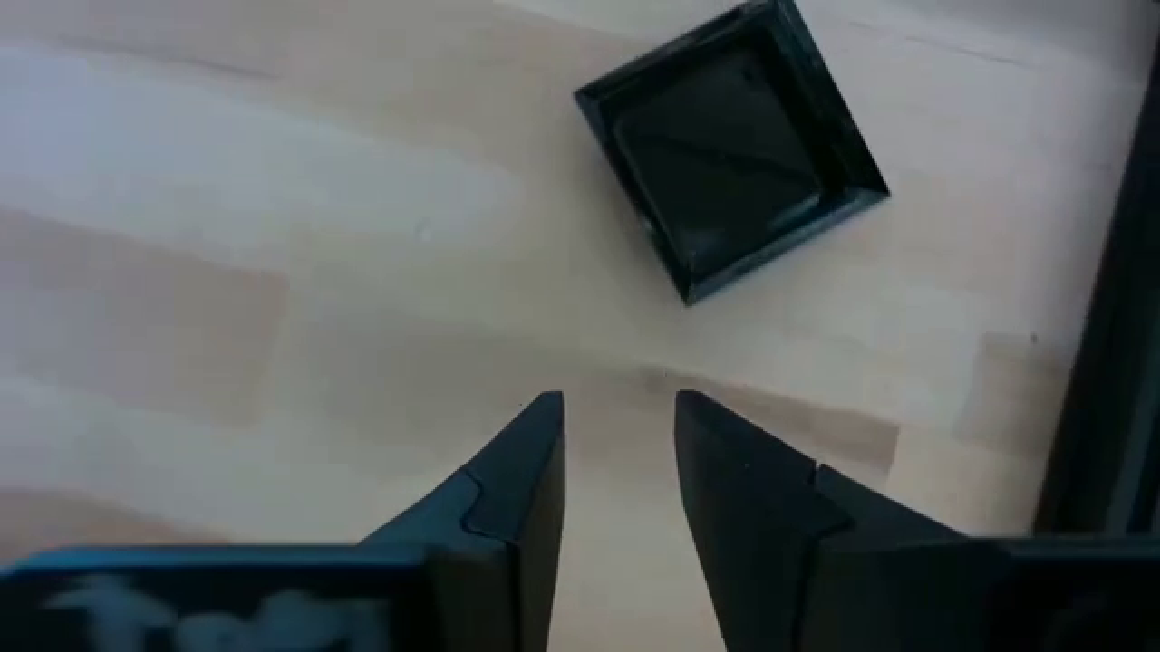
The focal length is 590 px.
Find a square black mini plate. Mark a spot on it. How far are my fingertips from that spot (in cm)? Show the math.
Where the fingertips would meet: pixel (635, 422), depth ≈ 10.9 cm
Square black mini plate: pixel (718, 118), depth ≈ 16.2 cm
Forward = object depth − fingertip depth = 16.2 − 10.9 = 5.3 cm
Right of the fingertips ≈ 2.8 cm
Down from the fingertips ≈ -7.4 cm
Straight-line distance = √(forward² + right² + down²) = √(5.3² + 2.8² + (-7.4)²) = 9.5 cm
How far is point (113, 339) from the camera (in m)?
0.160
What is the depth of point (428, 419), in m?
0.165
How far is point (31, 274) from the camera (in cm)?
15.9
